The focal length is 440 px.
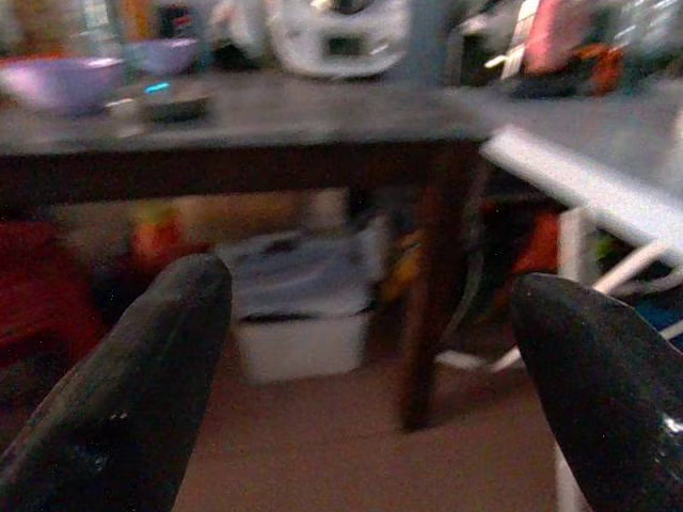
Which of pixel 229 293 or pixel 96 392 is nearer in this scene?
pixel 96 392

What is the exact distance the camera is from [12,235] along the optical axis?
0.814m

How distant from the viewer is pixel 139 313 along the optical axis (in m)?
0.073

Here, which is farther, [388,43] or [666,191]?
[388,43]

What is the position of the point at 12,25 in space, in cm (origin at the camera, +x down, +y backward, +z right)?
(-48.5, -89.5, -69.9)

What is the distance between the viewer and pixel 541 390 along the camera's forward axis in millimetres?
87

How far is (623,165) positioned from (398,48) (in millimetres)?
565

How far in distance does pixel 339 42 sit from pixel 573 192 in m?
0.589

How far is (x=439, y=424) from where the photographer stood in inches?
39.05

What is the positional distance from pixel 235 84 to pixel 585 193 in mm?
670

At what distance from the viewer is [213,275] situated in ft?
0.296

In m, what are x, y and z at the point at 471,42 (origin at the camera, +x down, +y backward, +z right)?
(-0.489, -0.975, 0.284)

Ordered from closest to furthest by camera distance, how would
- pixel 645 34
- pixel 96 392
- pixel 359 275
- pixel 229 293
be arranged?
pixel 96 392 → pixel 229 293 → pixel 645 34 → pixel 359 275

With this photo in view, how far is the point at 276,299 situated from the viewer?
98.9cm

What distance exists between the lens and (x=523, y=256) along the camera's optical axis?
107.8cm

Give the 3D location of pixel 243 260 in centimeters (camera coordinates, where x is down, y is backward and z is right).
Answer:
(1.1, -110.9, -26.4)

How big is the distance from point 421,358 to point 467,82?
0.658m

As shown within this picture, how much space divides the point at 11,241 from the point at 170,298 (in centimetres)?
97.1

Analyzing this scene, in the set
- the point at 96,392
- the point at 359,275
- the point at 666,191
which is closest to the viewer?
the point at 96,392

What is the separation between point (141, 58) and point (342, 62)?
1.360 ft

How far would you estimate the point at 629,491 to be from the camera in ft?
0.210

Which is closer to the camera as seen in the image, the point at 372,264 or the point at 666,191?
the point at 666,191

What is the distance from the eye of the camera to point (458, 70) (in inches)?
40.54
